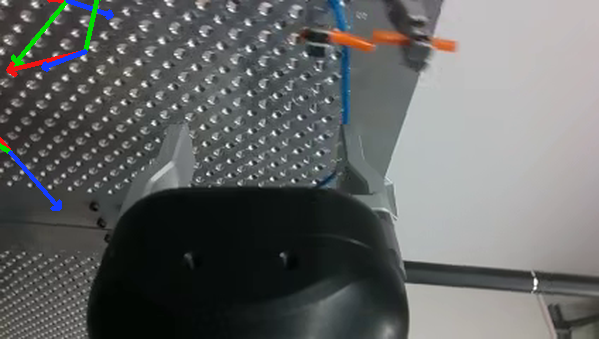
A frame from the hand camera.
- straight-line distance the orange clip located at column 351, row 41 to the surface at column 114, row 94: 27.4 centimetres
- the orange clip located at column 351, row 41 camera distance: 11.3 centimetres
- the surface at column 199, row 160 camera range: 38.9 centimetres
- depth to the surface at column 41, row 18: 29.2 centimetres
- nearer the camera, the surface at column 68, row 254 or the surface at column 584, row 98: the surface at column 584, row 98
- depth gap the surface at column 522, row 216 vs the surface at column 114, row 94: 19.9 centimetres
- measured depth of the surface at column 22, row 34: 30.1 centimetres
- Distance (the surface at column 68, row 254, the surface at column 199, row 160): 26.0 centimetres
